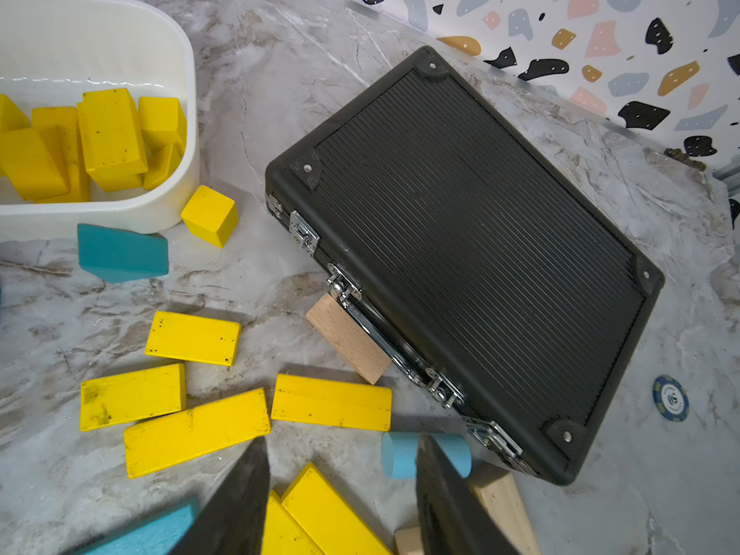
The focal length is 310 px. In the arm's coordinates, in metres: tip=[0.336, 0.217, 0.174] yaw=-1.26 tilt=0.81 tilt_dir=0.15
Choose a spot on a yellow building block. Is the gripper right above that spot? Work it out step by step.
Yellow building block: at (188, 434)
Spot straight below the gripper: (312, 418)
Gap right in the image ≈ -0.085 m
Gap up in the image ≈ -0.009 m
Image right, in the arm's axes = (cos(yaw), sin(yaw)) = (cos(-1.26), sin(-1.26)) = (0.306, -0.952)
Image up, in the arm's axes = (-sin(yaw), cos(yaw)) = (0.952, 0.306)
Move = gap right * image right + gap up * image up = -0.085 * (0.306, -0.952) + (-0.009) * (0.952, 0.306) = (-0.035, 0.078) m
New position = tip + move = (0.336, 0.217) + (-0.035, 0.078) = (0.301, 0.295) m
Length of the move = sqrt((-0.035)^2 + 0.078^2) = 0.085 m
Lined up (within 0.02 m)? 0.085 >= 0.02, so no
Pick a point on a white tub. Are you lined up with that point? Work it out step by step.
White tub: at (37, 51)
Spot straight below the gripper: (312, 418)
Gap right in the image ≈ -0.231 m
Gap up in the image ≈ 0.254 m
Image right, in the arm's axes = (cos(yaw), sin(yaw)) = (cos(-1.26), sin(-1.26)) = (0.306, -0.952)
Image up, in the arm's axes = (-sin(yaw), cos(yaw)) = (0.952, 0.306)
Move = gap right * image right + gap up * image up = -0.231 * (0.306, -0.952) + 0.254 * (0.952, 0.306) = (0.171, 0.298) m
New position = tip + move = (0.336, 0.217) + (0.171, 0.298) = (0.507, 0.515) m
Length of the move = sqrt(0.171^2 + 0.298^2) = 0.344 m
Lined up (within 0.02 m)? 0.344 >= 0.02, so no
